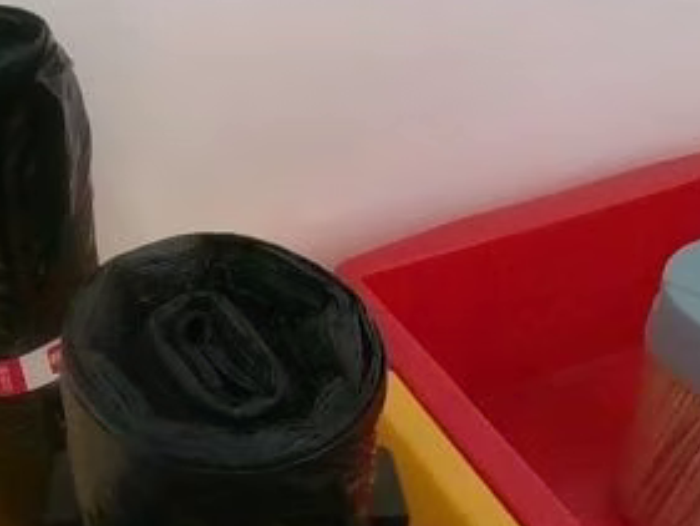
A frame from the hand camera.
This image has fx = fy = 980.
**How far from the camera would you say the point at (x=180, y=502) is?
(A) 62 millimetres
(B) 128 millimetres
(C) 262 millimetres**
B

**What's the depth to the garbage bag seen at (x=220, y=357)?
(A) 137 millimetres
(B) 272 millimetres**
A

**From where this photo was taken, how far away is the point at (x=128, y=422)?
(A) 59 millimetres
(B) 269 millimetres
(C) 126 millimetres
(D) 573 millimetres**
C

